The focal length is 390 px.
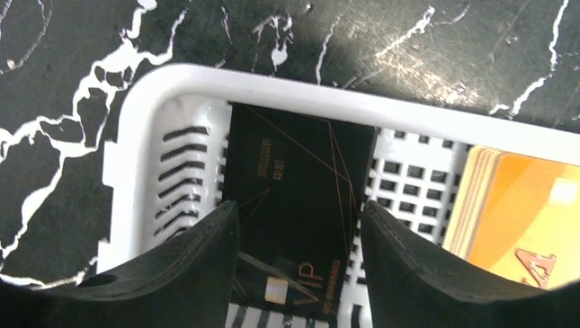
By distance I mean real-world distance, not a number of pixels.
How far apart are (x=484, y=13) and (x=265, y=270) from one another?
0.436 ft

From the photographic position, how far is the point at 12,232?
18.3cm

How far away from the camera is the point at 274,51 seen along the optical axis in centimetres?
15.2

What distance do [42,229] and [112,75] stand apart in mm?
81

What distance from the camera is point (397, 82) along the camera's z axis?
150mm

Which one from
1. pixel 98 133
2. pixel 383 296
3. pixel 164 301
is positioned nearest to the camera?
pixel 164 301

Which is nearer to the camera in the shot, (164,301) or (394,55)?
(164,301)

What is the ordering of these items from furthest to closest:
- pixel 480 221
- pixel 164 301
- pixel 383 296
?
pixel 480 221, pixel 383 296, pixel 164 301

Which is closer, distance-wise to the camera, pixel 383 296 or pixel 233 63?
pixel 383 296

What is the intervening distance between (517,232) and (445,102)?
0.055m

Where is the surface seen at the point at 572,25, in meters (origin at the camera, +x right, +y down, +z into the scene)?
(0.105, -0.051, 0.139)

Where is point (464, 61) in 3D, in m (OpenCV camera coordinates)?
(0.067, -0.039, 0.146)

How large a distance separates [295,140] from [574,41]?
0.364 feet

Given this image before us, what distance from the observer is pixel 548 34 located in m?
0.141

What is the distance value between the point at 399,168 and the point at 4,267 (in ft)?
0.615

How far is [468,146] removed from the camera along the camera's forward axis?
147 millimetres

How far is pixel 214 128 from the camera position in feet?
0.526

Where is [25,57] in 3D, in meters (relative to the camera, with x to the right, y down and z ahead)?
(-0.109, -0.044, 0.162)

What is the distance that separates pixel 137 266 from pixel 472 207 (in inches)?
4.54

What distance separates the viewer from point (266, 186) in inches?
6.05

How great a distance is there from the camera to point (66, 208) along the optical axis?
17.7 centimetres

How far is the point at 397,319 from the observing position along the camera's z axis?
9.4cm

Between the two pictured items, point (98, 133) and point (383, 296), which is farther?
point (98, 133)
